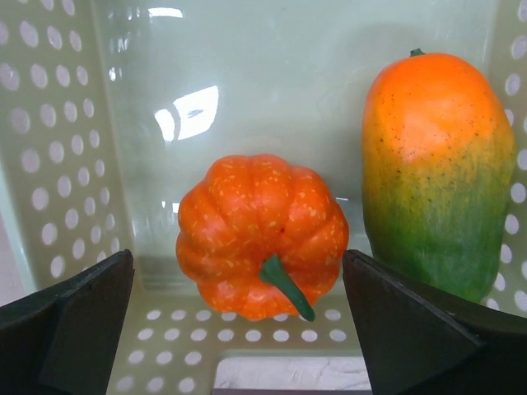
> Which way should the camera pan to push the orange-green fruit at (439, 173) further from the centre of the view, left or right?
left
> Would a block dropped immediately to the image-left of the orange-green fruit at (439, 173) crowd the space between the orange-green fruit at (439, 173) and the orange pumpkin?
yes
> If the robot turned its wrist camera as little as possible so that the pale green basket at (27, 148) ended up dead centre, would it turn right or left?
left
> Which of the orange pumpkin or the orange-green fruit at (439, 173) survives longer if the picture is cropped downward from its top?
the orange pumpkin
